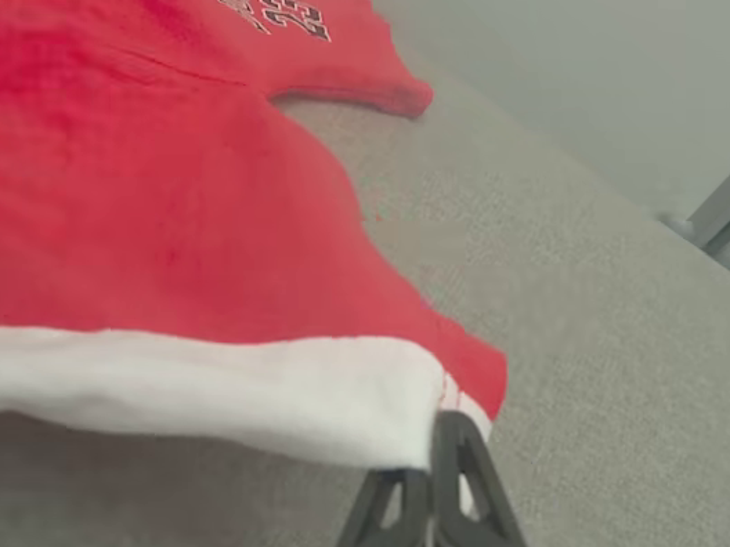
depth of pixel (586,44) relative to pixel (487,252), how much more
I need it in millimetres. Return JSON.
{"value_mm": 337}

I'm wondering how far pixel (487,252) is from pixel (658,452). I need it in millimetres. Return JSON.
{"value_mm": 105}

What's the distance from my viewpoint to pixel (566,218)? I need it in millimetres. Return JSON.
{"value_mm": 332}

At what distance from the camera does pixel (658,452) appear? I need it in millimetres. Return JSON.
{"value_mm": 242}

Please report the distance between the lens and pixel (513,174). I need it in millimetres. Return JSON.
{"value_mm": 339}

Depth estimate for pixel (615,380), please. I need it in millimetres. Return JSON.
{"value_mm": 261}

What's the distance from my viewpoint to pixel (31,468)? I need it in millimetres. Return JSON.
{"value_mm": 164}

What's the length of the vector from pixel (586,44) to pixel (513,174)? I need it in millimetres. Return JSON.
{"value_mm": 343}

